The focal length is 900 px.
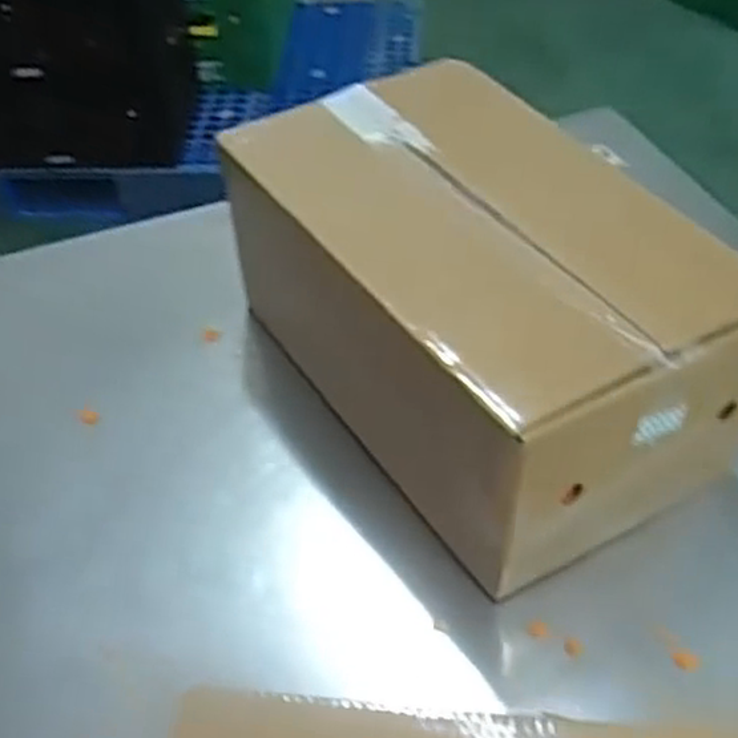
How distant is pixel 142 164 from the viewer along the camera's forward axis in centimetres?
242.0

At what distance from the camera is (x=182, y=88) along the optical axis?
8.025 feet

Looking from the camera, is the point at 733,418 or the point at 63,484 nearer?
the point at 733,418

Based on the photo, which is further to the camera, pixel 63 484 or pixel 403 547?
pixel 63 484

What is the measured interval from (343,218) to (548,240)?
0.484ft

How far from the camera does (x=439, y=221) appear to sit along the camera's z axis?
664mm

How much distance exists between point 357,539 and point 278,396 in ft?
0.601

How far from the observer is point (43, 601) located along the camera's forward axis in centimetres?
67.8

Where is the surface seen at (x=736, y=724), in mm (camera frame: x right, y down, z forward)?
(240, 233, 547)

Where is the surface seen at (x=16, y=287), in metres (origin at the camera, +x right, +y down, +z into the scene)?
(-0.347, -0.069, 0.929)

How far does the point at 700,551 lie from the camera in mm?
637

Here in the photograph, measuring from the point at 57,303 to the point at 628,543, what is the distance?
1.940ft

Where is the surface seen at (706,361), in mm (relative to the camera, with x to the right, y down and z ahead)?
(218, 0, 584)

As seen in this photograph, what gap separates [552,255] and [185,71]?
1997mm

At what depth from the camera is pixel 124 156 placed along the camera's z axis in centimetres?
237.4

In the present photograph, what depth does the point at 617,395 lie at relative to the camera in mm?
558

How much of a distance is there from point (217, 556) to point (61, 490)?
0.518 feet

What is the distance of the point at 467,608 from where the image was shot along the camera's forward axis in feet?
2.093

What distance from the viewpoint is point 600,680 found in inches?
23.07

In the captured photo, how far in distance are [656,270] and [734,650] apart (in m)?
0.265
